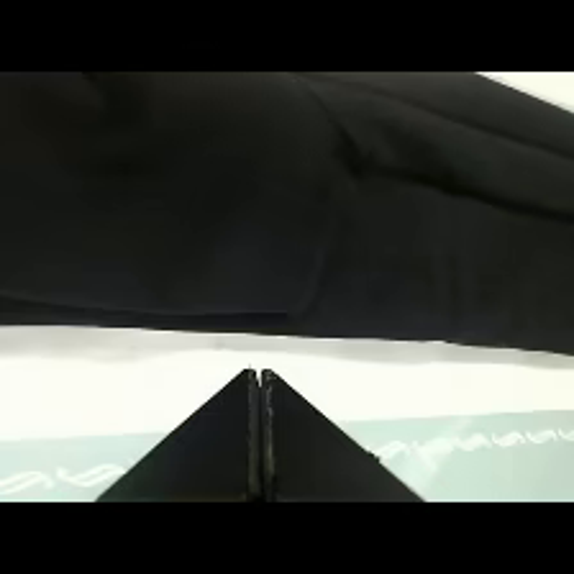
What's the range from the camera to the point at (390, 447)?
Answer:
~36.9 cm
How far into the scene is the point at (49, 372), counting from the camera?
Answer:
~27.4 cm
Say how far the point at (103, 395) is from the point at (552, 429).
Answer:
~32.3 cm
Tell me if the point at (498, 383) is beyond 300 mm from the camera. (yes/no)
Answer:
yes
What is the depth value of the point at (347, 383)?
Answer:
~35.2 cm
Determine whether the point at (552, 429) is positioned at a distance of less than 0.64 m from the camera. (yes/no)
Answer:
yes
